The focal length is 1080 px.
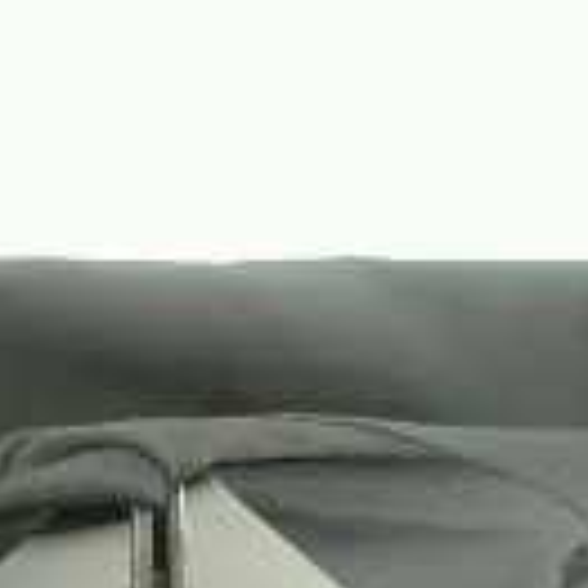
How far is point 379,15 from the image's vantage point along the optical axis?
247 mm

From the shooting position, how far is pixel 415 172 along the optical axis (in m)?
0.269

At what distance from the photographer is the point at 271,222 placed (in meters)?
0.246

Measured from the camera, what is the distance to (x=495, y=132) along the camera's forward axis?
28.3cm

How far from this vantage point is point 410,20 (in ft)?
0.830

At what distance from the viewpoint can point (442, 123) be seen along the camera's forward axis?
10.61 inches

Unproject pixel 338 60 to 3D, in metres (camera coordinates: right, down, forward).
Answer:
(0.010, -0.052, 0.243)

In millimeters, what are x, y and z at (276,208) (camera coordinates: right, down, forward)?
(-4, -19, 245)

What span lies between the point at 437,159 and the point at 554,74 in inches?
1.68

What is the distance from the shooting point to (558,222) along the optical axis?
30.9cm

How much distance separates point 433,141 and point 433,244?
1.07 inches

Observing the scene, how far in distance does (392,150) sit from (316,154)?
23 millimetres

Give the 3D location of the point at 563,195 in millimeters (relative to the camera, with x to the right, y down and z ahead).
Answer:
(73, -27, 307)

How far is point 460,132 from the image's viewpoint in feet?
0.901

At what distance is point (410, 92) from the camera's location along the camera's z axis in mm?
260
